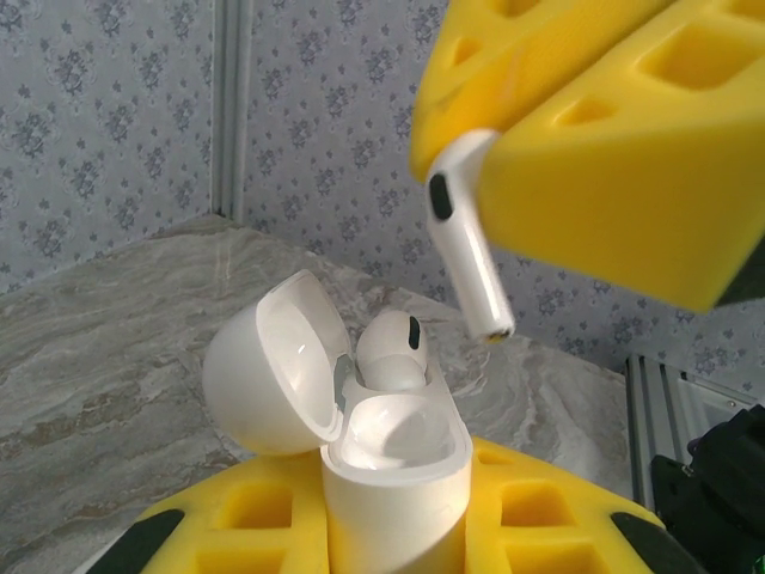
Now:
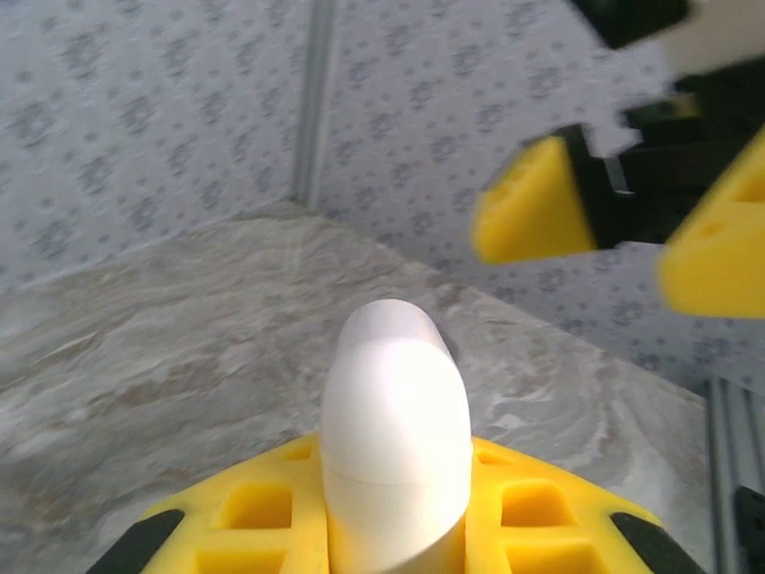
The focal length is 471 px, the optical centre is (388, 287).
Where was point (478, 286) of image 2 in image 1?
[409, 286]
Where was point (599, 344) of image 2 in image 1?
[527, 334]
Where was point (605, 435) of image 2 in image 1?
[533, 422]
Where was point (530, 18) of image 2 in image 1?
[435, 23]
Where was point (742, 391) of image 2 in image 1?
[658, 366]
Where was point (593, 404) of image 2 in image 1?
[522, 392]
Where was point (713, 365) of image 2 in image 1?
[630, 343]
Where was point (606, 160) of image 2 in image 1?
moved
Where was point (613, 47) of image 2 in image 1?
moved
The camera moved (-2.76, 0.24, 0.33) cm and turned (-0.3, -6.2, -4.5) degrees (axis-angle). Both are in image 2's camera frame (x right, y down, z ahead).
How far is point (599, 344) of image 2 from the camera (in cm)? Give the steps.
Same point in image 1: (527, 334)
Lens distortion: small
Corrected for the turn = (527, 334) rotated by (0.3, 6.2, 4.5) degrees = (580, 347)
Disparity in x = 580 - 599 = -19 px
Pixels from centre = 580 - 388 = 192 px
Depth = (focal length * move right - pixels from centre * move ahead) / disparity = (471 * (-2.76) - 192 * 0.33) / (-19) = (-1299.96 - 63.36) / (-19) = -1363.32 / (-19) = 71.8 cm
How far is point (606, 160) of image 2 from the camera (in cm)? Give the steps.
Same point in image 1: it moved, so can't triangulate
Depth ~ 21.5 cm
